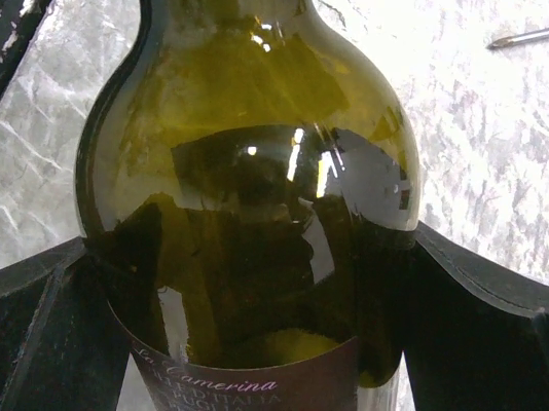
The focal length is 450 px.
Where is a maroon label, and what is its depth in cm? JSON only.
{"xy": [312, 384], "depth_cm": 8.6}
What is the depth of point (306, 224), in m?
0.077
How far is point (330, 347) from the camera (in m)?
0.085
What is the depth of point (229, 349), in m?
0.080
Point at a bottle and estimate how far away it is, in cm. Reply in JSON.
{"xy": [249, 174], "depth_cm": 7.4}
